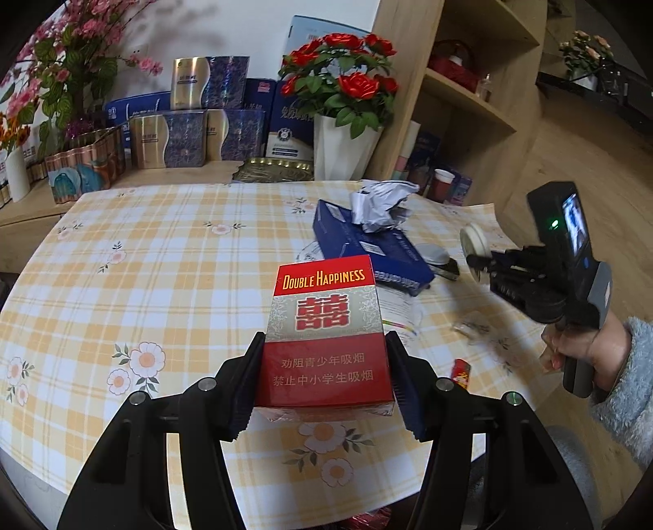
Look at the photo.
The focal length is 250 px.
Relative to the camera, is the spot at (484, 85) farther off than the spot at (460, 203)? nope
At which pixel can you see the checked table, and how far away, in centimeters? (163, 265), 27.4 centimetres
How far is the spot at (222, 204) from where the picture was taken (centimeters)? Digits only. 41.2
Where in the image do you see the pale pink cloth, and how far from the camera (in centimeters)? not found
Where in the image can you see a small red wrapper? (461, 373)
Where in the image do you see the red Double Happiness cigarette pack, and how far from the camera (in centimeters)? (326, 326), 11.1 centimetres
